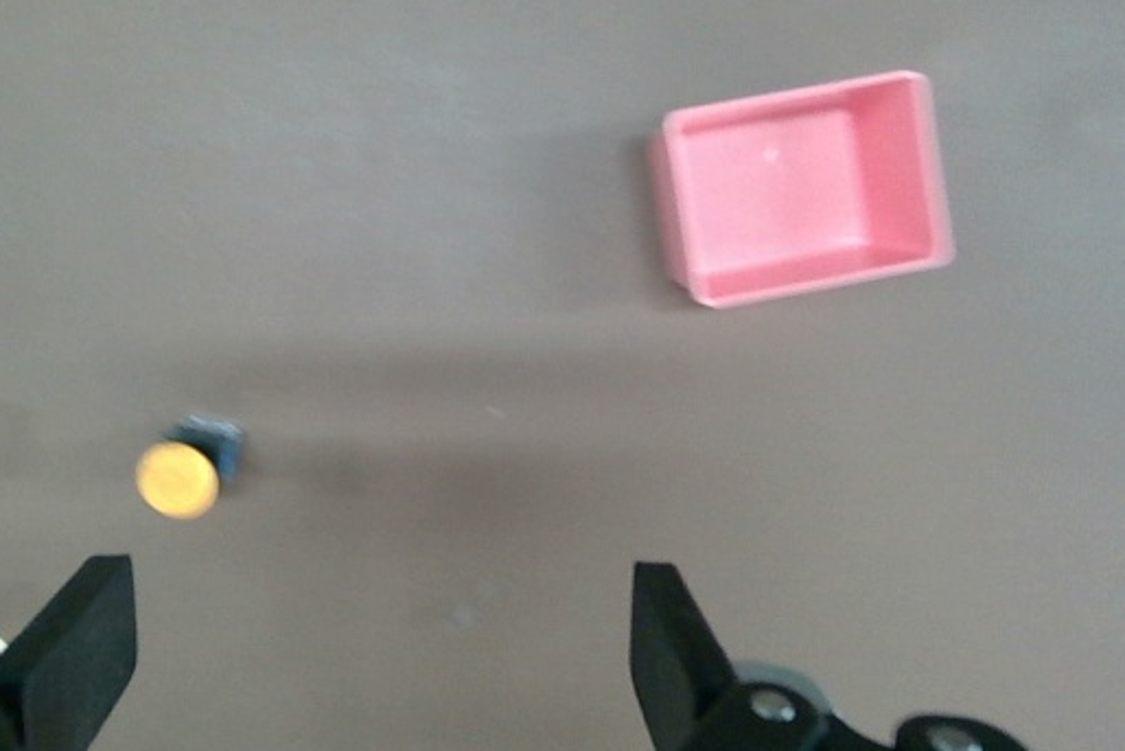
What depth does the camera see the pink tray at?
I'd say 53.3 cm.

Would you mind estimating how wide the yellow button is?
Roughly 4.5 cm.

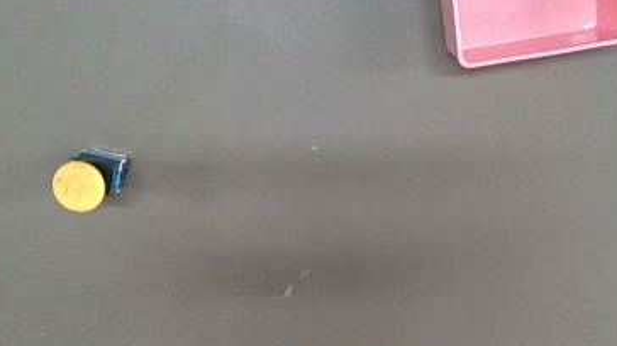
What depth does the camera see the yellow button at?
I'd say 49.7 cm.

